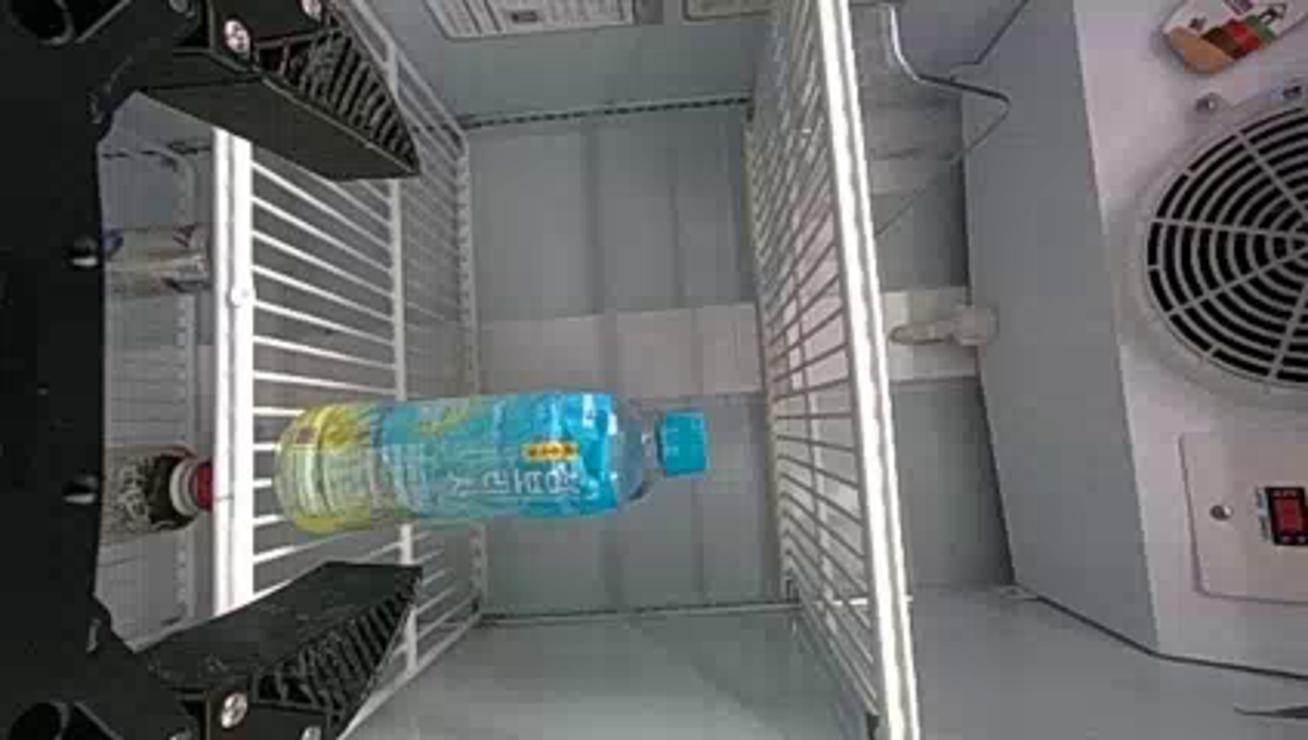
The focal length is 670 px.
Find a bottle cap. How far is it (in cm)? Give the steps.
Pixel: (683, 430)
Opposite edges: (684, 411), (684, 473)
Apparent size = 473 - 411 = 62 px
Real size ≈ 3.0 cm
Depth = focal length × real size / apparent size = 670 × 3.0 / 62 = 32.4 cm
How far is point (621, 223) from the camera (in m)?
0.65
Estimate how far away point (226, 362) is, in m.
0.30
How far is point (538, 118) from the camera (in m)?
0.64
